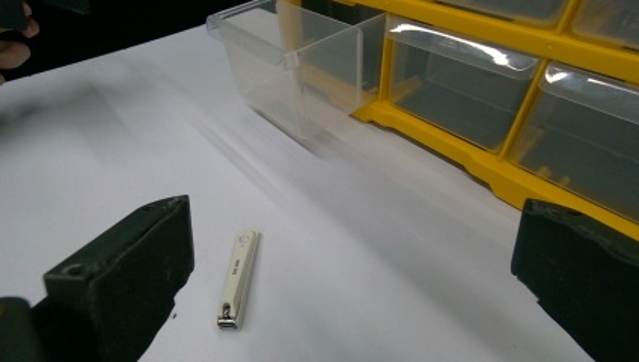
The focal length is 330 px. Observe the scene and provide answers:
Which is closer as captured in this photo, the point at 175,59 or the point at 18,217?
the point at 18,217

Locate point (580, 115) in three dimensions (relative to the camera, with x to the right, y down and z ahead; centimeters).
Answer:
(16.2, -4.1, 20.0)

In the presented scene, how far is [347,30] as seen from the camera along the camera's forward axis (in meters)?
0.249

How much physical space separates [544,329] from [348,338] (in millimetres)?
112

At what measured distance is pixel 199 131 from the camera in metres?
0.338

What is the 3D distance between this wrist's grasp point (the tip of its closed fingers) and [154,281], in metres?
0.062

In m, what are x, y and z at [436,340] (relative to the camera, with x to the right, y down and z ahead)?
(0.067, 0.090, 0.184)

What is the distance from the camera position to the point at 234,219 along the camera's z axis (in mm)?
254

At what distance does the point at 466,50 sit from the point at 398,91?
0.084m

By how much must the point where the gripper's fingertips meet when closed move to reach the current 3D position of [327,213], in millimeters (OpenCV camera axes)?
(-2, 16, 141)

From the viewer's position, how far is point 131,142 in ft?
1.087

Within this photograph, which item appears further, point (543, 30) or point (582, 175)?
point (582, 175)

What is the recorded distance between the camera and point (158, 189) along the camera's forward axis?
0.282 m

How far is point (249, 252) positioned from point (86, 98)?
13.01 inches

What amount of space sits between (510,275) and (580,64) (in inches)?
5.17

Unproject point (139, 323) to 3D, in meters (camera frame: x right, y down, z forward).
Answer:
(-0.038, 0.030, 0.068)

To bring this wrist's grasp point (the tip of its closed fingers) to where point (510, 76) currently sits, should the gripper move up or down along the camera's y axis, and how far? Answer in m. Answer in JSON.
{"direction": "up", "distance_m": 0.076}

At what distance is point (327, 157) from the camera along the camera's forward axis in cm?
29.9

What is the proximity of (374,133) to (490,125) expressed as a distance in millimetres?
105

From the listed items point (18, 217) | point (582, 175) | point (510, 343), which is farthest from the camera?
point (18, 217)

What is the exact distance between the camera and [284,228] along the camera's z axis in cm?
24.5

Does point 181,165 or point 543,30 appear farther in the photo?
point 181,165

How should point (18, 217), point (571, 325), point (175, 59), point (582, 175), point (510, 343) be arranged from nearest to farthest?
1. point (571, 325)
2. point (510, 343)
3. point (582, 175)
4. point (18, 217)
5. point (175, 59)

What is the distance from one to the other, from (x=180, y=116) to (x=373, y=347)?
30.3 cm

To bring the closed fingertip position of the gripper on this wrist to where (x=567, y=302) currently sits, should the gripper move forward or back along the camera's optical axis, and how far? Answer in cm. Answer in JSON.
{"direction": "back", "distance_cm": 4.6}

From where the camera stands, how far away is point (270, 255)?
229mm

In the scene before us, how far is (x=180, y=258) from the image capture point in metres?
0.083
